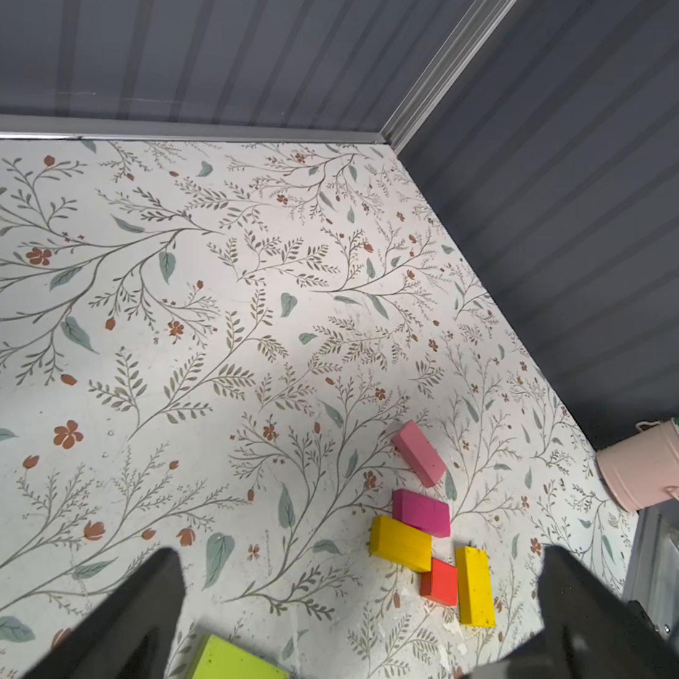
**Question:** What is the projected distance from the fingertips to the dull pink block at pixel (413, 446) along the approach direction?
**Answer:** 264 millimeters in the pointing direction.

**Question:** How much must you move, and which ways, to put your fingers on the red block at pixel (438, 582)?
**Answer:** Looks like 72 millimeters right, 262 millimeters down and 170 millimeters forward.

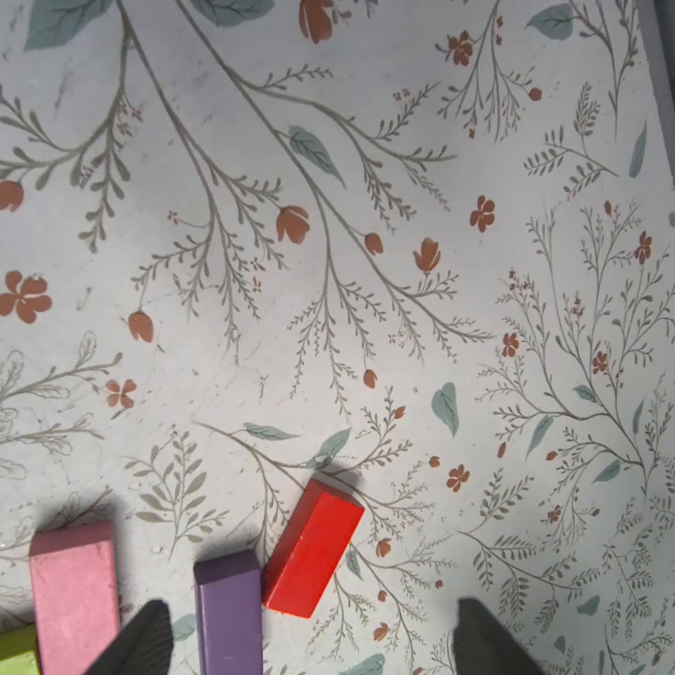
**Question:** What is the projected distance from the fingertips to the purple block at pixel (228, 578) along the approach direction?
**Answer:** 71 millimeters in the pointing direction.

